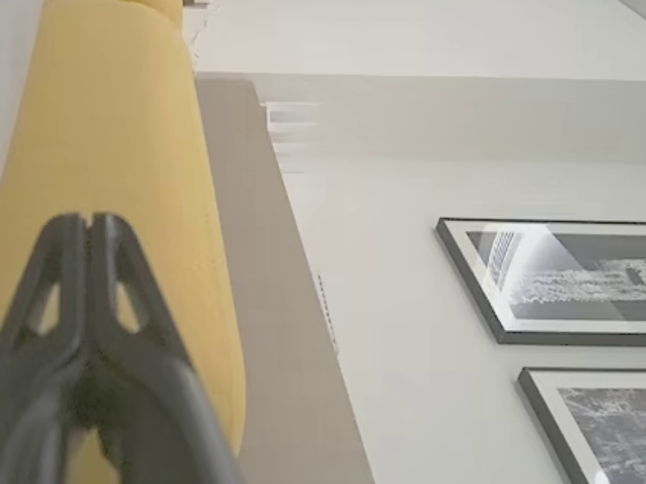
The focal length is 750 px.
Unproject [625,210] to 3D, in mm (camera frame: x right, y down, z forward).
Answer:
(785, -94, 2343)

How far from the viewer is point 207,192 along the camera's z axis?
119.0 cm

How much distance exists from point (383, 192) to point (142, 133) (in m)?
1.135

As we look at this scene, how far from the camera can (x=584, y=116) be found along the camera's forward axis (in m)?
2.414

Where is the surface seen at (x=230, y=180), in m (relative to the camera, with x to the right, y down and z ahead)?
(-0.201, -0.137, 1.696)

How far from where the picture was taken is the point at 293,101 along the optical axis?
7.103ft

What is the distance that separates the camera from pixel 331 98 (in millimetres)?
2195

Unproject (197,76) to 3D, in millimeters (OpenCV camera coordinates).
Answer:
(-337, -460, 2064)

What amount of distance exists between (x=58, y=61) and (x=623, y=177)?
5.747ft

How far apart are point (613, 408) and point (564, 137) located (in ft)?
3.254

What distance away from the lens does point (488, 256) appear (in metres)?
2.024

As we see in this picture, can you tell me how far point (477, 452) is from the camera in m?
1.569

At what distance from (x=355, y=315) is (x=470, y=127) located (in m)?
0.829

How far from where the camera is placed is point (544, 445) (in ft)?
5.301

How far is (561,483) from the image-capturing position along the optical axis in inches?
61.29

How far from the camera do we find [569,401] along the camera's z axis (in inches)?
65.99
